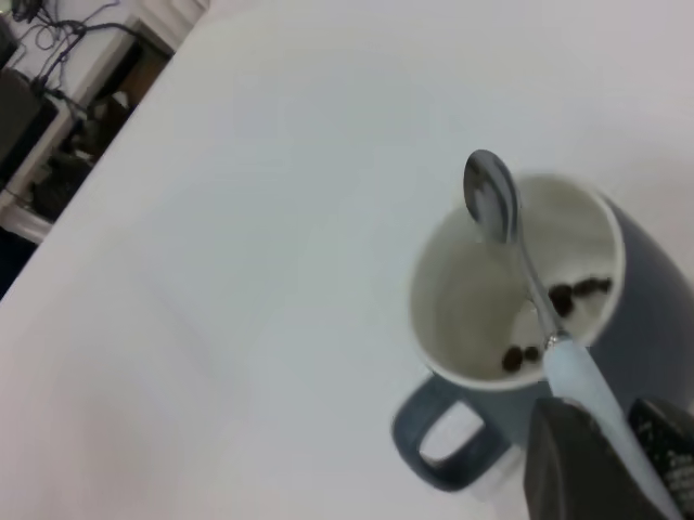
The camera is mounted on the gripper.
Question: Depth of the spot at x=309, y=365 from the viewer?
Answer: 38.0 cm

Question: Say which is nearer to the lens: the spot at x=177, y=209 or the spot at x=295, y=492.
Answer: the spot at x=295, y=492

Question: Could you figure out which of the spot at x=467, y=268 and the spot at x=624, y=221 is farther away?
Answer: the spot at x=467, y=268

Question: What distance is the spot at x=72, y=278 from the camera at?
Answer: 62.0 cm

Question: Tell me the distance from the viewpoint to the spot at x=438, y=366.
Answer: 21.6 cm

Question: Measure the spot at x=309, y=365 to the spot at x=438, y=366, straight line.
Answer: 17.4 cm

